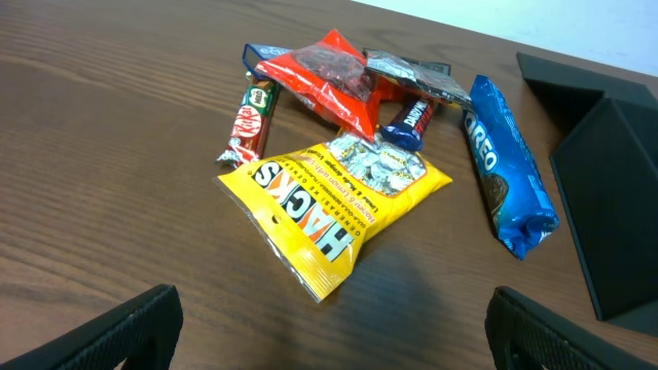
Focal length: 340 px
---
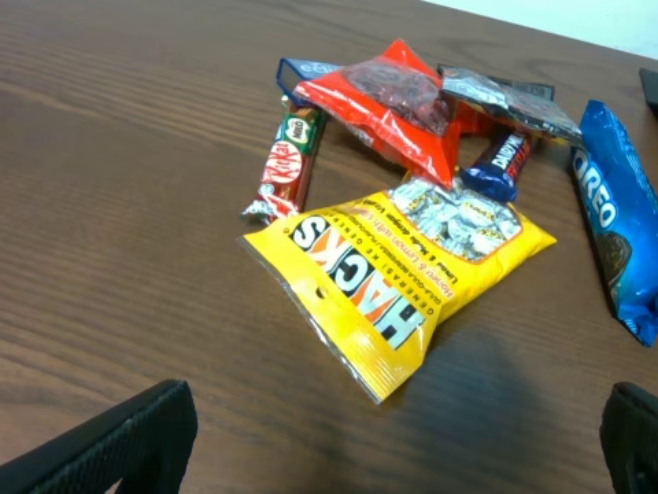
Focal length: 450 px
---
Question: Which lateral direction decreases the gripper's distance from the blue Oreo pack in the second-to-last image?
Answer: Right

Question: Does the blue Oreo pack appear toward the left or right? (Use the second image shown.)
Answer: Right

